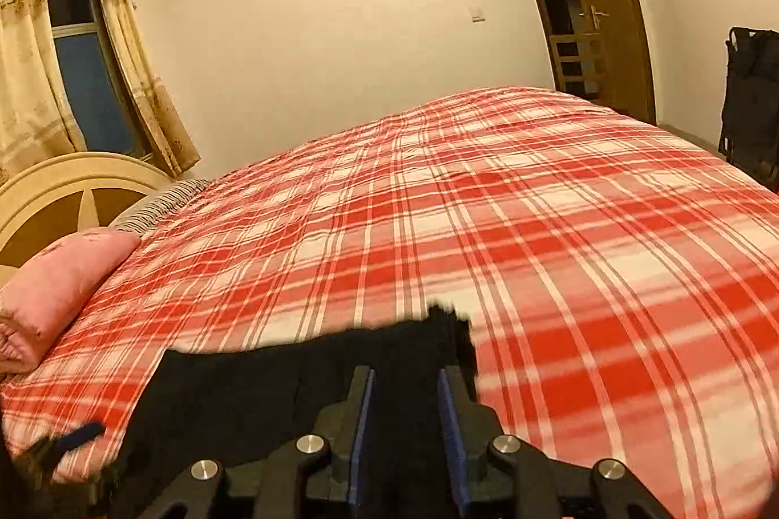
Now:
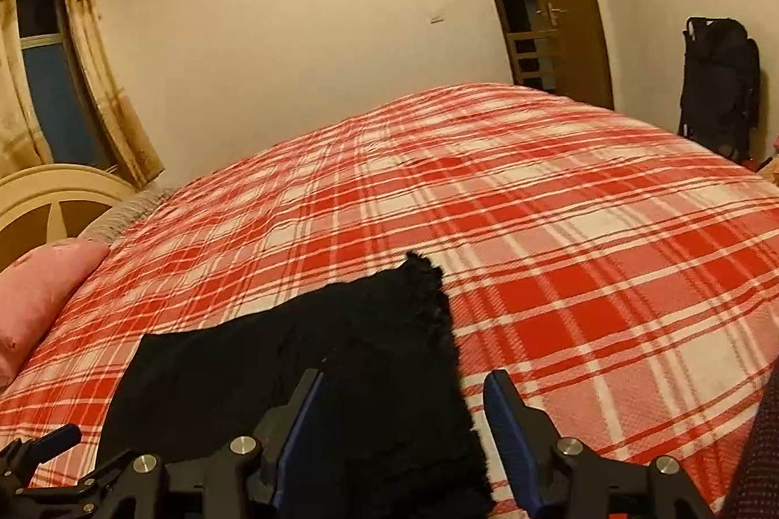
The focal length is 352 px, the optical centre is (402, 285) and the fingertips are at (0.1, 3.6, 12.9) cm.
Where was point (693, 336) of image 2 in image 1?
[719, 404]
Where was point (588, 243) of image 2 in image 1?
[626, 289]
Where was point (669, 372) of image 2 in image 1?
[689, 442]
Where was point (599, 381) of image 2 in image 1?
[618, 448]
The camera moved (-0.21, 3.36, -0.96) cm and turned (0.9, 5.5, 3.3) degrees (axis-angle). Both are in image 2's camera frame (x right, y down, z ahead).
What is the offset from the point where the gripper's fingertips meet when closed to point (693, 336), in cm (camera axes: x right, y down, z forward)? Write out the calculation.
Same point in image 1: (719, 404)
Lens distortion: too large to triangulate
Estimated depth: about 17.2 cm
Right of the camera: about 19.4 cm
Down from the camera: about 3.4 cm
From the fingertips = (right, down, depth) - fingertips = (19.4, 3.4, 17.2) - (0.1, 3.6, 12.9) = (19.3, -0.2, 4.3) cm
Between the fingers? no
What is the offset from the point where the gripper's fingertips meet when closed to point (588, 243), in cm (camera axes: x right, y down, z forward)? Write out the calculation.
Same point in image 1: (626, 289)
Lens distortion: too large to triangulate
Estimated depth: about 27.8 cm
Right of the camera: about 16.5 cm
Down from the camera: about -3.7 cm
From the fingertips = (right, down, depth) - fingertips = (16.5, -3.7, 27.8) - (0.1, 3.6, 12.9) = (16.4, -7.3, 14.9) cm
Between the fingers? no
